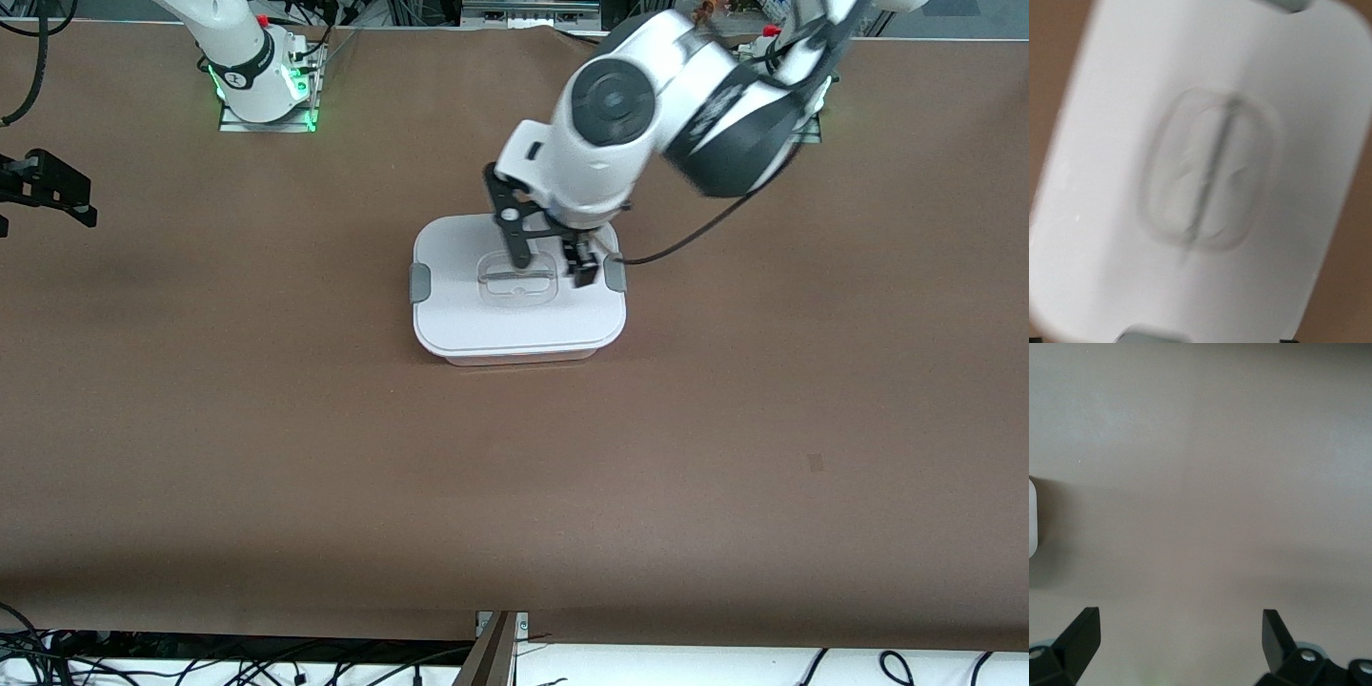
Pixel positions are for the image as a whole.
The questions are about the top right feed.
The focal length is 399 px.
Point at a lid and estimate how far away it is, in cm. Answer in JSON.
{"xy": [1162, 101], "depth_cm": 30.7}
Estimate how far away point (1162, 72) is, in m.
0.304
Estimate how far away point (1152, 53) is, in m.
0.300
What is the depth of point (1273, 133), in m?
0.328
